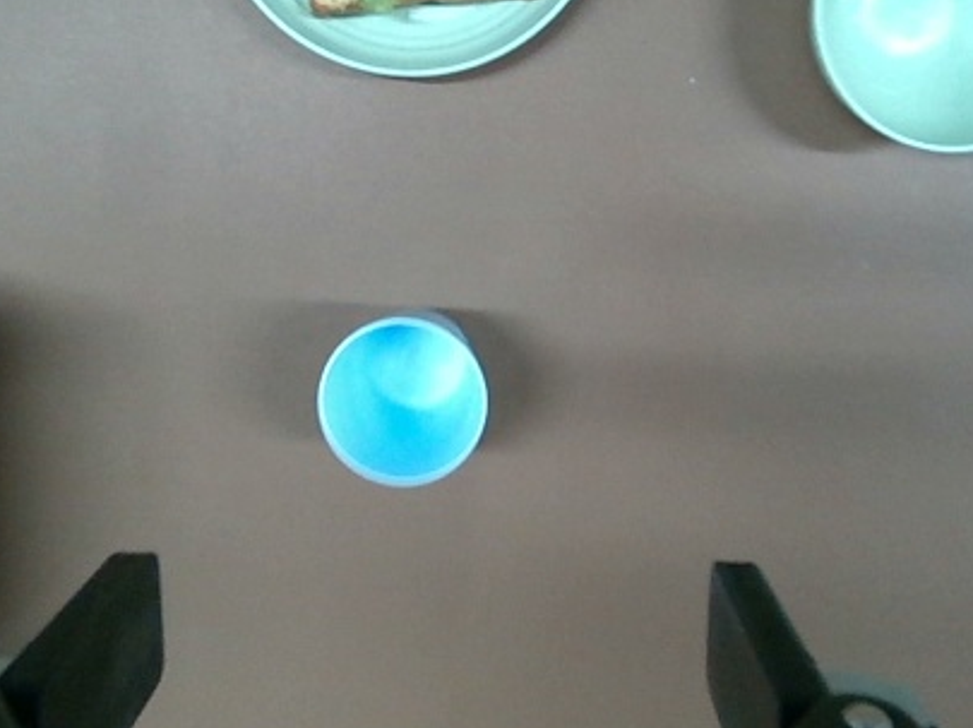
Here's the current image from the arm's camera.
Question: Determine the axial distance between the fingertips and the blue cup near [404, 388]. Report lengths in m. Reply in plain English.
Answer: 0.334 m in the pointing direction.

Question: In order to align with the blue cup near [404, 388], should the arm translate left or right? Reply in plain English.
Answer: Should be left.

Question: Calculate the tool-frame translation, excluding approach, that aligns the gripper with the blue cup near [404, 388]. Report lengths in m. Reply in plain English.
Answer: Go 0.039 m left and 0.036 m down.

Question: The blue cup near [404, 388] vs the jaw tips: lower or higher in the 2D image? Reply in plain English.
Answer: In the 2D image, the blue cup near [404, 388] appears higher than the jaw tips.

